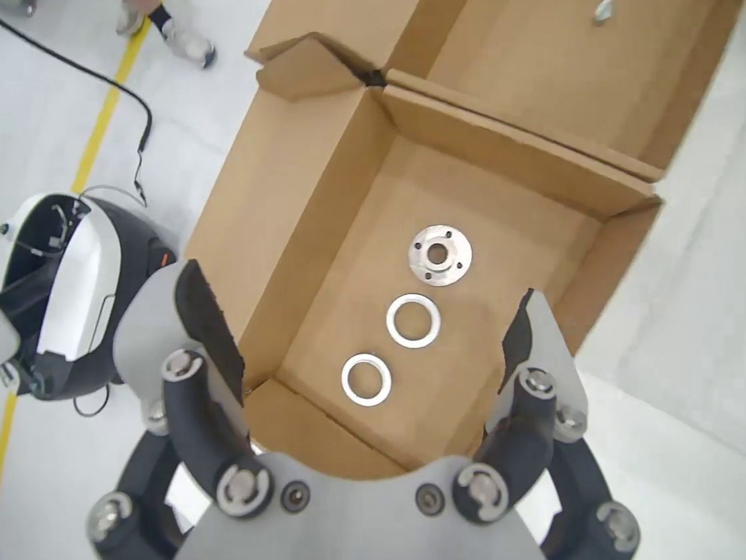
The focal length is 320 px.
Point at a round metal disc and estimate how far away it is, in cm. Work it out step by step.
Position in the image: (439, 253)
Edges: (408, 255), (471, 255)
Size in pixels = 471 - 408 = 63 px
True size ≈ 5.6 cm
Depth = focal length × true size / size in pixels = 320 × 5.6 / 63 = 28.4 cm
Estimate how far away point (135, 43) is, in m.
1.415
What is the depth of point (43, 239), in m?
1.123
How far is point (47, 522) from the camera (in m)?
1.642
